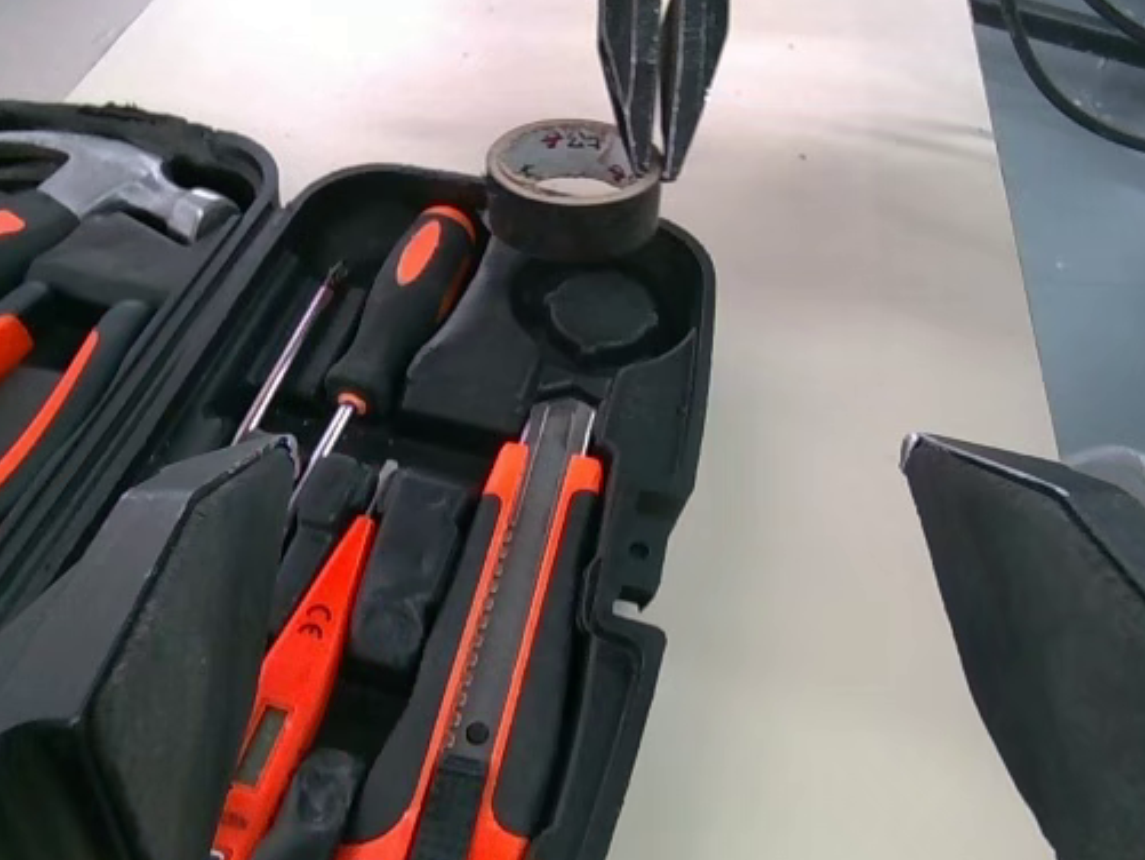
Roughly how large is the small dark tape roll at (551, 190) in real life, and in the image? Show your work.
Actual span: about 5.0 cm
Endpoints: (487, 190), (659, 190)
Apparent span = 659 - 487 = 172 px
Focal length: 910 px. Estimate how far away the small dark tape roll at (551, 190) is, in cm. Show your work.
Distance = focal length * actual span / apparent span = 910 * 5.0 / 172 = 26.5 cm
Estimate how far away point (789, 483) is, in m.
0.260
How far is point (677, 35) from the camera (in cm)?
23.4
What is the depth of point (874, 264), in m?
0.315
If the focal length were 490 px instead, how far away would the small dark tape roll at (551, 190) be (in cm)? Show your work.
Distance = focal length * actual span / apparent span = 490 * 5.0 / 172 = 14.2 cm
